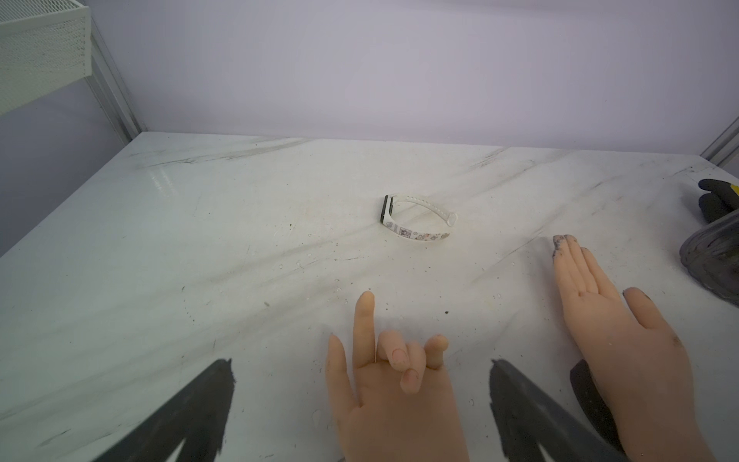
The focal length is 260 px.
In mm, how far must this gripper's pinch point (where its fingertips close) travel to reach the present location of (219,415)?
50

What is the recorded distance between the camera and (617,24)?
41.2 centimetres

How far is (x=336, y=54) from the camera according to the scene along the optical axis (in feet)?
1.386

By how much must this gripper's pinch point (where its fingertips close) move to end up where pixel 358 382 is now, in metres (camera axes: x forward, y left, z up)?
(0.098, 0.004, -0.058)

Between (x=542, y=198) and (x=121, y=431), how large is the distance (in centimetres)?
53.4

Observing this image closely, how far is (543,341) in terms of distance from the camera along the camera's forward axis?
24.8cm

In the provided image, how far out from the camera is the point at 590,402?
0.212 m

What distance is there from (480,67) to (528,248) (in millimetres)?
303

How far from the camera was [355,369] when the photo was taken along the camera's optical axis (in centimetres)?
20.6

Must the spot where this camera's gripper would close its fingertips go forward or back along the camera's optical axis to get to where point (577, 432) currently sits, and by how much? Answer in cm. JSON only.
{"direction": "back", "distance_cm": 3.3}

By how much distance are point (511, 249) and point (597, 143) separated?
412 mm

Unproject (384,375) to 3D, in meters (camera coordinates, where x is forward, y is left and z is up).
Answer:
(0.192, -0.015, -0.103)

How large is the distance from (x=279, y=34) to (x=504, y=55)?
36.7 cm

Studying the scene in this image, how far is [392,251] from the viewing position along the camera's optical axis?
0.315 meters

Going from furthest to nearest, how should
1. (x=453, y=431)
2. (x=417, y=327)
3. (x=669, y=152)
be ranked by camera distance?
(x=669, y=152) > (x=417, y=327) > (x=453, y=431)

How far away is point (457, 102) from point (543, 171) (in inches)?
7.55

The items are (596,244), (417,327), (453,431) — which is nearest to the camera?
(453,431)

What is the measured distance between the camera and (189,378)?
210 mm

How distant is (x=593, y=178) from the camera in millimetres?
455

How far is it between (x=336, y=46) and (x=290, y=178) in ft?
0.701

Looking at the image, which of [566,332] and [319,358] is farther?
[566,332]

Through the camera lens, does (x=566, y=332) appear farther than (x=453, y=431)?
Yes

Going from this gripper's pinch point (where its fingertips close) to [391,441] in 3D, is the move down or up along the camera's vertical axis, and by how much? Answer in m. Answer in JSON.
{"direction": "down", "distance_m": 0.076}

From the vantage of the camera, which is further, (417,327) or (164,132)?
(164,132)

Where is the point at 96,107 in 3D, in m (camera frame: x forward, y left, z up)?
(0.402, 0.417, 0.176)

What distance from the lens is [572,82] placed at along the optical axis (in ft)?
1.516

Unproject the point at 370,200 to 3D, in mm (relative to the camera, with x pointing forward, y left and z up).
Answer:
(378, -10, 38)
